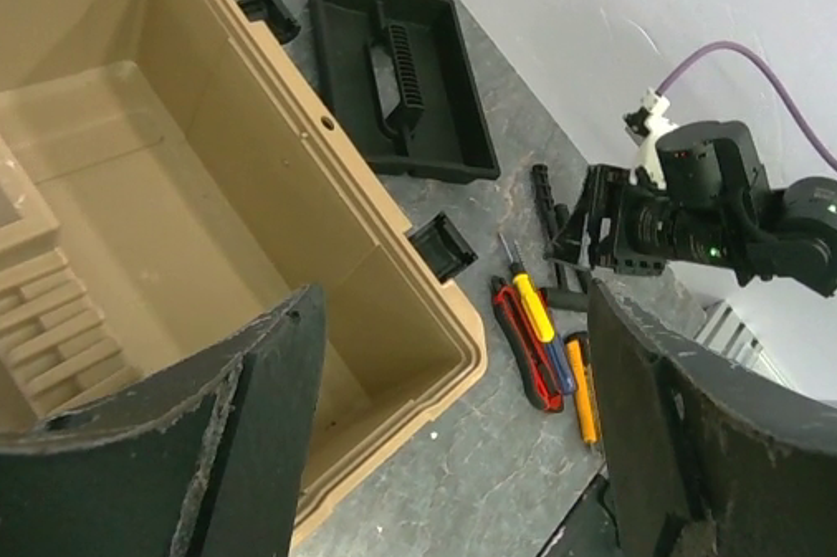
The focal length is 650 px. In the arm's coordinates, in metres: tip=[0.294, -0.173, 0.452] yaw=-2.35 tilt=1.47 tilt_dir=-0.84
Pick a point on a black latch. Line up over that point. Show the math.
Black latch: pixel (439, 240)
Going straight down, the gripper lands at: (174, 531)
Error right in the image ≈ 0.143 m
Error up in the image ≈ 0.215 m
Image right, in the arm's axes = (cos(yaw), sin(yaw)) = (cos(-2.35), sin(-2.35)) = (-0.703, -0.711)
Image up, in the arm's axes = (-sin(yaw), cos(yaw)) = (0.711, -0.703)
Move = error right × image right + error up × image up = 0.143 × (-0.703, -0.711) + 0.215 × (0.711, -0.703) = (0.052, -0.253) m
New position = tip + move = (0.294, -0.173) + (0.052, -0.253) = (0.346, -0.426) m
Distance to move = √(0.052² + (-0.253)²) = 0.258 m
Lined up before the move (within 0.02 m)? 0.258 ≥ 0.02, so no
